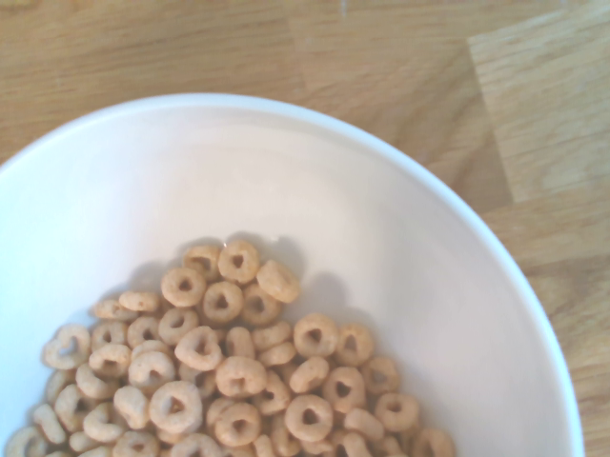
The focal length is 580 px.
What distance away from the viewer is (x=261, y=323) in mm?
173

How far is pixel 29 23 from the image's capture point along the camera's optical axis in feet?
0.655

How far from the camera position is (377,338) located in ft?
0.546

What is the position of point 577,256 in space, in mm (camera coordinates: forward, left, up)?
(164, -76, -9)

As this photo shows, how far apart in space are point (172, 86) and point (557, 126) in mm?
118

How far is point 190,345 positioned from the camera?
0.167 metres

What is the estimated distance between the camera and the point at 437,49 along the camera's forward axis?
172 mm

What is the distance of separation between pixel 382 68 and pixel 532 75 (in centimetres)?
4.3

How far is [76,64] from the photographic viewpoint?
0.642 ft

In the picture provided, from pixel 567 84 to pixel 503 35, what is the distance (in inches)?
0.90

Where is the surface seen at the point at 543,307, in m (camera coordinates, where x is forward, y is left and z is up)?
(0.166, -0.067, -0.024)

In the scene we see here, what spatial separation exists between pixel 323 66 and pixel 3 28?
0.114m

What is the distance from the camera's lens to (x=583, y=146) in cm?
16.4

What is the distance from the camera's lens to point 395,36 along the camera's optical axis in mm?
175

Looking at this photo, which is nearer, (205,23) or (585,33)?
(585,33)

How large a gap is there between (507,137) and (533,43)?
0.028m

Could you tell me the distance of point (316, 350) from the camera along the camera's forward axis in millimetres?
166

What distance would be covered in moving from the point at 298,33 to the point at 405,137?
47 mm

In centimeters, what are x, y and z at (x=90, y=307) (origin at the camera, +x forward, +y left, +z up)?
(18.0, 6.7, -2.6)

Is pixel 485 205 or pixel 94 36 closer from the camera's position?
pixel 485 205
